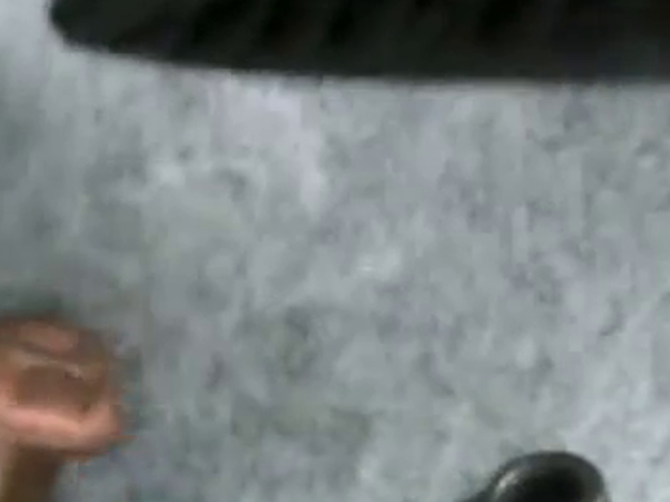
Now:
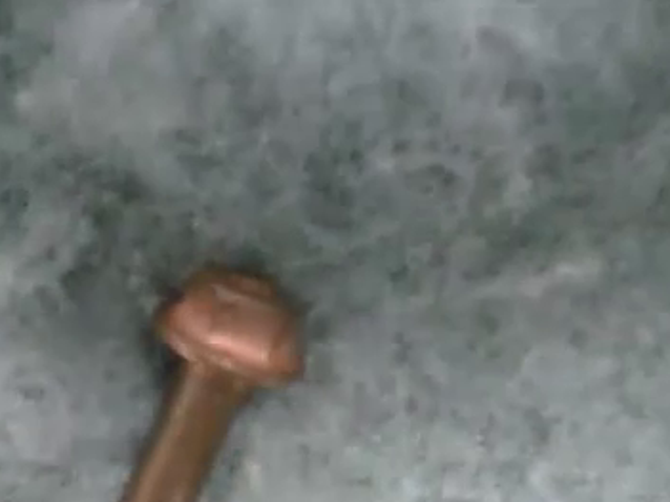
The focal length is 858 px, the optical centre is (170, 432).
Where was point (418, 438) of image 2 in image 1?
[248, 457]
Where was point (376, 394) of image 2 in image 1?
[200, 422]
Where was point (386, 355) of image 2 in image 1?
[204, 381]
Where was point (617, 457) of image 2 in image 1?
[436, 437]
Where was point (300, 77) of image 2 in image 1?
[64, 91]
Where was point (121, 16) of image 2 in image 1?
out of view
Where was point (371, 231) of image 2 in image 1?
[169, 253]
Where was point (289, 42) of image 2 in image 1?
[44, 53]
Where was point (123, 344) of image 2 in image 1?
out of view
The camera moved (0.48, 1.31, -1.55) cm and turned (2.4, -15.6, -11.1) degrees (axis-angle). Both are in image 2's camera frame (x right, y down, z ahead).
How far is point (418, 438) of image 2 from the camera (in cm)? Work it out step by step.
Match in image 1: (248, 457)
Lens distortion: small
Corrected for the turn = (248, 457) rotated by (-2.4, 15.6, 11.1) degrees = (484, 535)
Parallax in y = 535 − 438 = 97 px
Pixels from centre = 535 − 432 = 103 px
Depth = (focal length × move down − pixels from centre × move ahead) ÷ parallax = (858 × 1.31 − 103 × (-1.55)) ÷ 97 = (1123.98 − (-159.65)) ÷ 97 = 1283.63 ÷ 97 = 13.2 cm
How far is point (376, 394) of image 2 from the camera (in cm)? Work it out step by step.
Match in image 1: (200, 422)
Lens distortion: small
Corrected for the turn = (200, 422) rotated by (-2.4, 15.6, 11.1) degrees = (439, 488)
Parallax in y = 488 − 394 = 94 px
Pixels from centre = 488 − 432 = 56 px
Depth = (focal length × move down − pixels from centre × move ahead) ÷ parallax = (858 × 1.31 − 56 × (-1.55)) ÷ 94 = (1123.98 − (-86.8)) ÷ 94 = 1210.78 ÷ 94 = 12.9 cm
